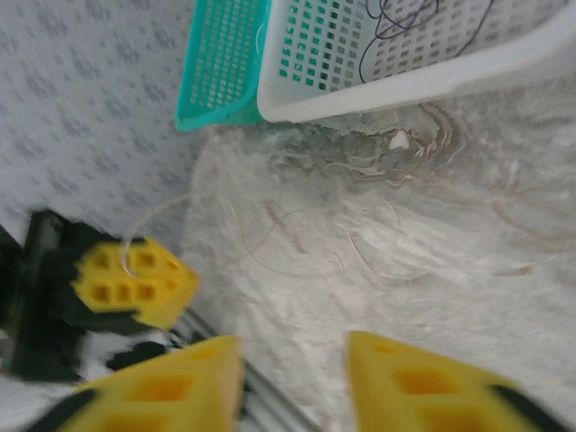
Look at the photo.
pixel x=459, y=219 distance from viewpoint	26.6 cm.
closer to viewer pixel x=72, y=62 vs pixel x=491, y=394	Pixel x=491, y=394.
distance pixel x=72, y=62 to pixel x=459, y=219	73.1 cm.
sensor-to-pixel x=403, y=122 distance	32.1 cm.
measured depth of pixel x=105, y=125	70.3 cm.
distance pixel x=184, y=186 to pixel x=38, y=132	29.2 cm.
pixel x=184, y=186 z-depth	80.9 cm.
